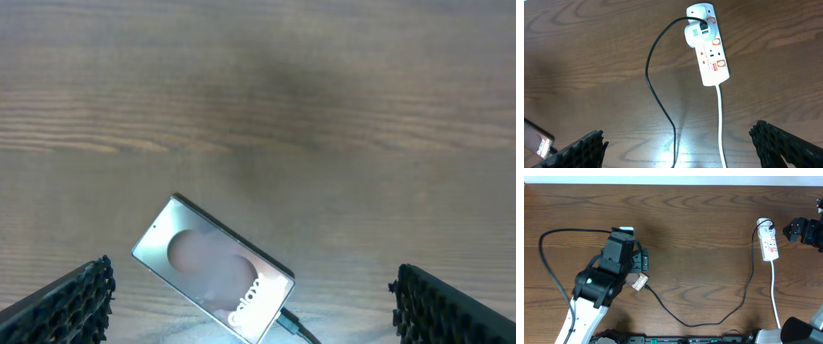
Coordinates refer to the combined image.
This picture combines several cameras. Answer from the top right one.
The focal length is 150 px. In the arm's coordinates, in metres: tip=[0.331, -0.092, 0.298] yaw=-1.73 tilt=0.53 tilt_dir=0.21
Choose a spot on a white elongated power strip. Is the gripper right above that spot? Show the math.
White elongated power strip: pixel (711, 51)
Going straight down, the gripper lands at: (696, 103)
Gap right in the image ≈ 0.037 m
Gap up in the image ≈ 0.129 m
Image right, in the arm's axes = (cos(yaw), sin(yaw)) = (cos(-1.73), sin(-1.73)) = (-0.159, -0.987)
Image up, in the arm's axes = (-sin(yaw), cos(yaw)) = (0.987, -0.159)
Move = gap right × image right + gap up × image up = 0.037 × (-0.159, -0.987) + 0.129 × (0.987, -0.159) = (0.121, -0.057) m
New position = tip + move = (0.331, -0.092) + (0.121, -0.057) = (0.452, -0.149) m
Distance to move = √(0.121² + (-0.057)²) = 0.134 m
Lined up (within 0.02 m)? 0.134 ≥ 0.02, so no
